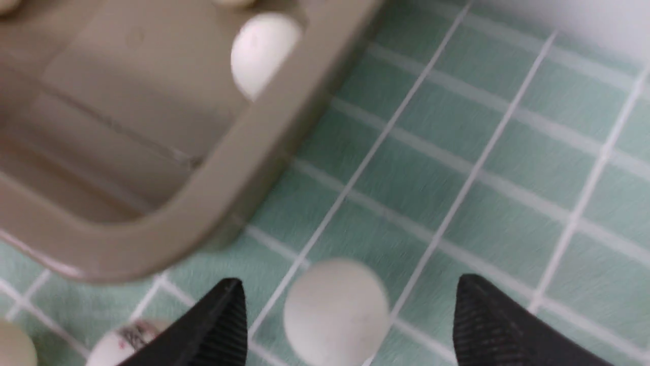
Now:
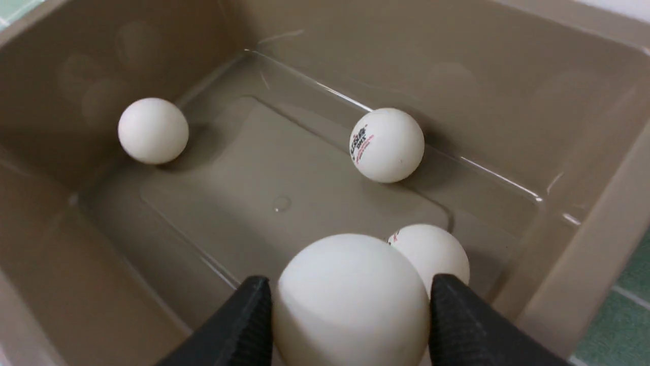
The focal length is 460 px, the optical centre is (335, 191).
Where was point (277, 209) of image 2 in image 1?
[130, 43]
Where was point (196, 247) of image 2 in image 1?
[46, 85]
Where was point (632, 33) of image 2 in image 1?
out of view
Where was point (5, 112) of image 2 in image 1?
out of view
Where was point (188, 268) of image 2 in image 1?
[39, 104]
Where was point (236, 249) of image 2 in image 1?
[89, 82]
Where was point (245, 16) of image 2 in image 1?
out of view
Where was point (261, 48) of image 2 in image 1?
out of view
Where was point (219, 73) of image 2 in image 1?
out of view
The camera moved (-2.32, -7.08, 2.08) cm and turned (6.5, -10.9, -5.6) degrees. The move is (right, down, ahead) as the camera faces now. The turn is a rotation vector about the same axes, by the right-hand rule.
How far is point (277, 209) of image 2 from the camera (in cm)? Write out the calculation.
Same point in image 1: (130, 43)
Lens distortion: small
With the camera's turn undone = (130, 43) rotated by (-6.5, 10.9, 5.6) degrees = (243, 92)
Disparity in y = 92 - 209 = -117 px
Pixels from centre = 92 - 191 = -99 px
Depth = (focal length × move down - pixels from centre × move ahead) / disparity = (460 × (-7.08) - (-99) × 2.08) / (-117) = (-3256.8 - (-205.92)) / (-117) = -3050.88 / (-117) = 26.1 cm
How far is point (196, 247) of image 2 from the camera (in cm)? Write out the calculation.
Same point in image 1: (46, 85)
Lens distortion: small
With the camera's turn undone = (46, 85) rotated by (-6.5, 10.9, 5.6) degrees = (168, 125)
Disparity in y = 125 - 247 = -122 px
Pixels from centre = 125 - 191 = -66 px
Depth = (focal length × move down - pixels from centre × move ahead) / disparity = (460 × (-7.08) - (-66) × 2.08) / (-122) = (-3256.8 - (-137.28)) / (-122) = -3119.52 / (-122) = 25.6 cm
